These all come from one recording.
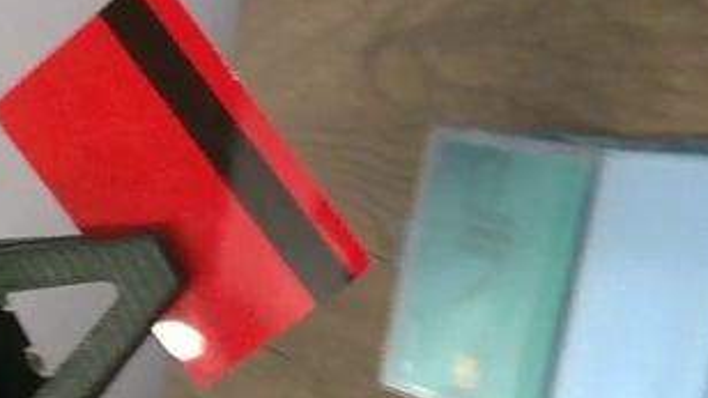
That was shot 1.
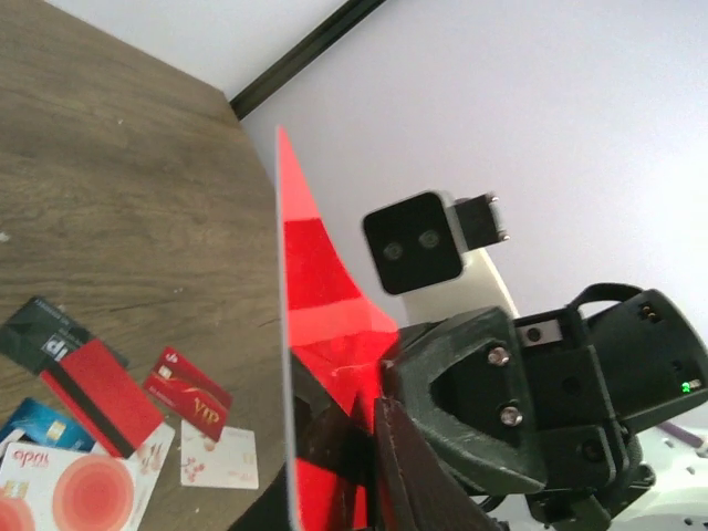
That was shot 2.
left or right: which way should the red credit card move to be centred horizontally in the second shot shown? right
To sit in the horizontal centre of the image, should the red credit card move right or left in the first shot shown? right
